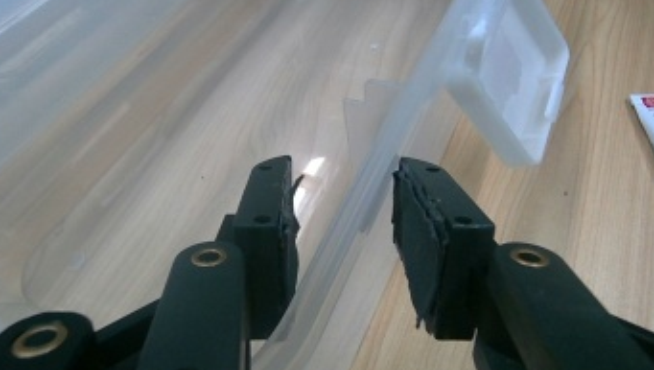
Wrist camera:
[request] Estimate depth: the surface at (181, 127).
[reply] The surface at (181, 127) sits 25.7 centimeters from the camera.
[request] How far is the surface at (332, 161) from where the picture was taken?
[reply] In camera coordinates, the surface at (332, 161) has a depth of 22.8 centimeters.
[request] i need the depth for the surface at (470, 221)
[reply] The range from the camera to the surface at (470, 221) is 7.9 centimeters.
